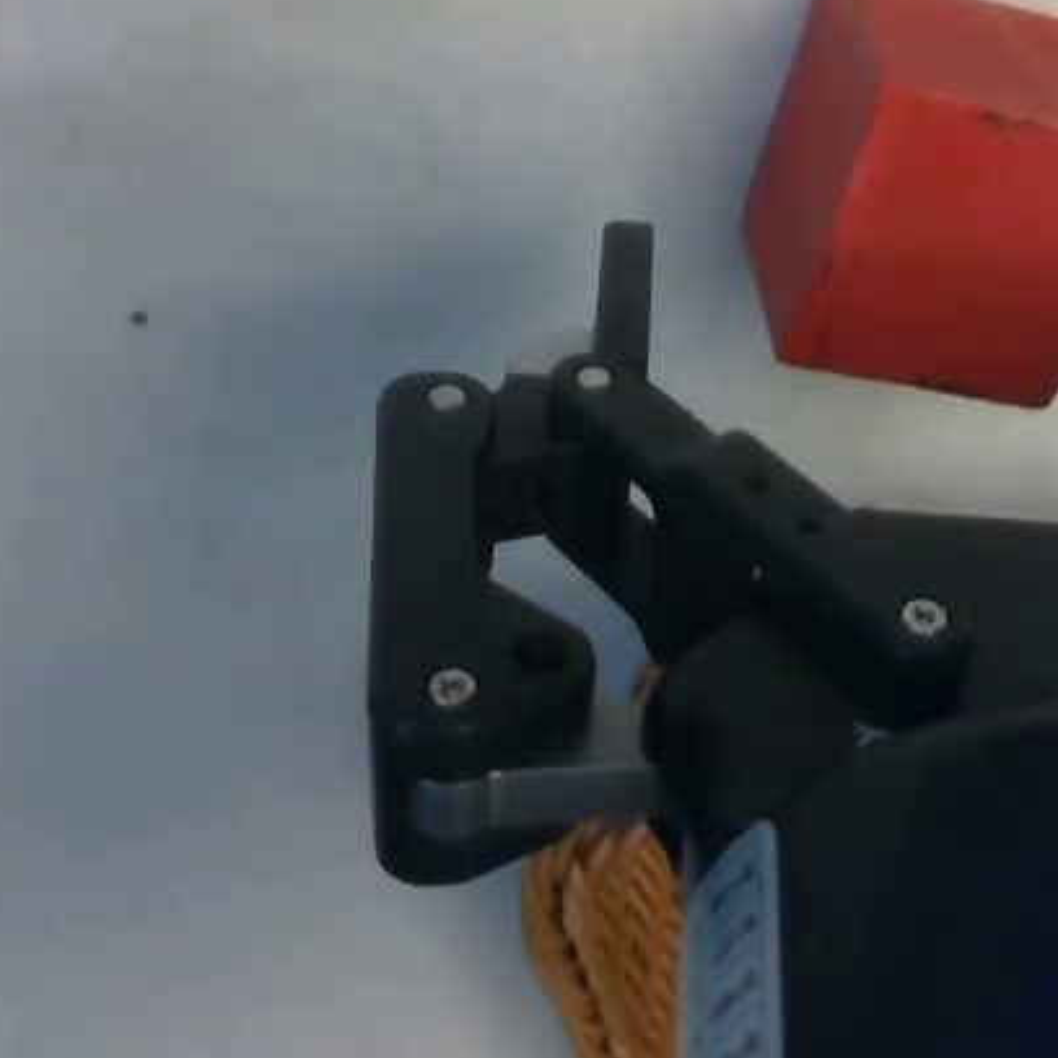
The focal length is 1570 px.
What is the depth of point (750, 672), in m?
0.14
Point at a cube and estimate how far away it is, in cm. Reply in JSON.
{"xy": [958, 182], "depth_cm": 23.1}
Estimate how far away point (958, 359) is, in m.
0.25
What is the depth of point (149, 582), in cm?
32.2
